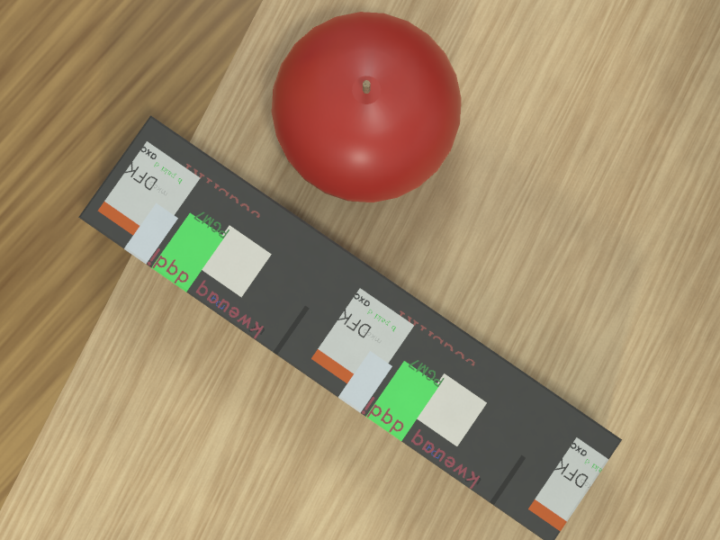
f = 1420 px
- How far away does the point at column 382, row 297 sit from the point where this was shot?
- 50.3cm.
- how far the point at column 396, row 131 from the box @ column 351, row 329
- 7.2cm.
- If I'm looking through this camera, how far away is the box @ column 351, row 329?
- 50.3cm.
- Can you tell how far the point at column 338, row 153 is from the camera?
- 48.9cm.
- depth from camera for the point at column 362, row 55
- 48.7cm.
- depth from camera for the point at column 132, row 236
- 50.5cm.
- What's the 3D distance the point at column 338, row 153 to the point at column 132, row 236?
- 8.0cm.
